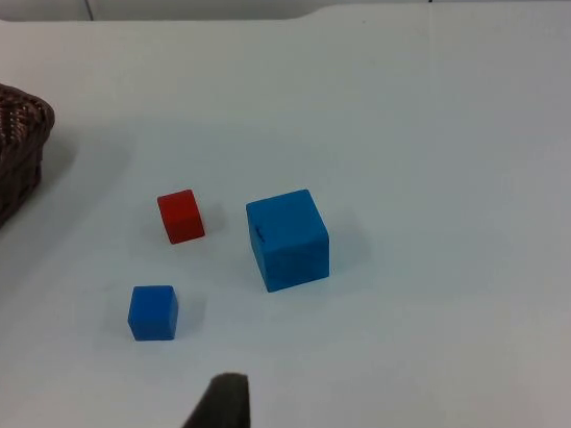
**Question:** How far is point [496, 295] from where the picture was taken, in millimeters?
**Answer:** 458mm

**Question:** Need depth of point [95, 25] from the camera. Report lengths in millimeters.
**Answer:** 741mm

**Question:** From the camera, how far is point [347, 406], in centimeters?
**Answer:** 40.5cm

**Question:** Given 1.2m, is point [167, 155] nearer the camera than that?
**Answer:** yes

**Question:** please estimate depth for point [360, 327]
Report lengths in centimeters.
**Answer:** 44.5cm

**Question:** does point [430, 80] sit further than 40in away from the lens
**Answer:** no

